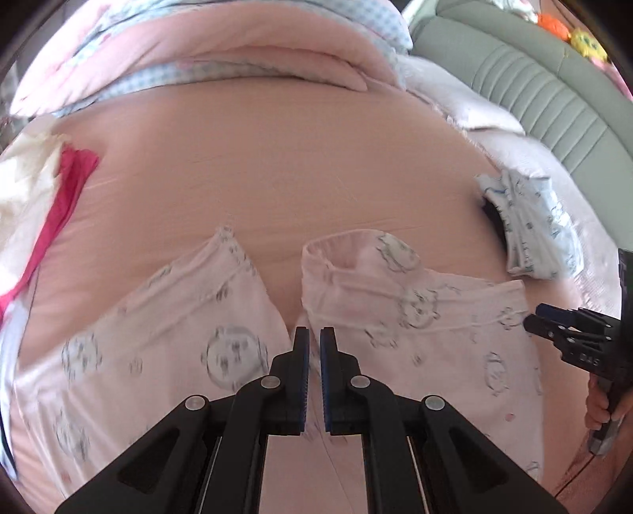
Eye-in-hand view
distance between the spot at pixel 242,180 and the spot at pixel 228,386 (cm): 20.7
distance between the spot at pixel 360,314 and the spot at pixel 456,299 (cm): 10.1
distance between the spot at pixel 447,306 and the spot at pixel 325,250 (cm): 11.9
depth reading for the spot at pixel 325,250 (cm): 19.4
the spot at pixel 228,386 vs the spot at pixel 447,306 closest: spot at pixel 228,386
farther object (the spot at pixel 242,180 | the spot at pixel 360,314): spot at pixel 242,180
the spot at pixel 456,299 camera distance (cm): 19.6
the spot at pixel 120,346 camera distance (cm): 13.7
